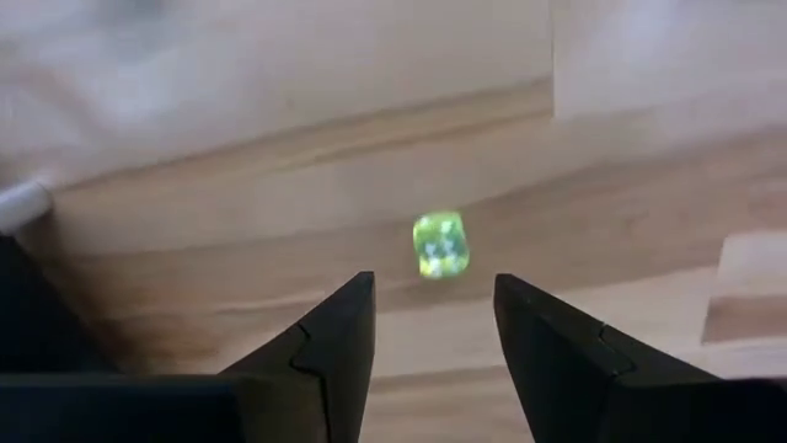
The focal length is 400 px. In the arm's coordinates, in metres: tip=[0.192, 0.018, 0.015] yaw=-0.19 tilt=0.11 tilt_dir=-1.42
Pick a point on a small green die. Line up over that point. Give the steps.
Small green die: pixel (438, 229)
Spot straight below the gripper: (429, 274)
Gap right in the picture ~ 0.003 m
Gap up in the picture ~ 0.013 m
Picture right, in the arm's axes = (cos(yaw), sin(yaw)) = (cos(-0.19), sin(-0.19)) = (0.982, -0.189)
Picture up, in the arm's axes = (-sin(yaw), cos(yaw)) = (0.189, 0.982)
Move = gap right * picture right + gap up * picture up = 0.003 * (0.982, -0.189) + 0.013 * (0.189, 0.982) = (0.005, 0.012) m
Target = tip + move = (0.192, 0.018) + (0.005, 0.012) = (0.197, 0.030) m
Length of the move = sqrt(0.005**2 + 0.012**2) = 0.013 m
Lined up before moving (within 0.02 m)? 0.013 < 0.02, so yes
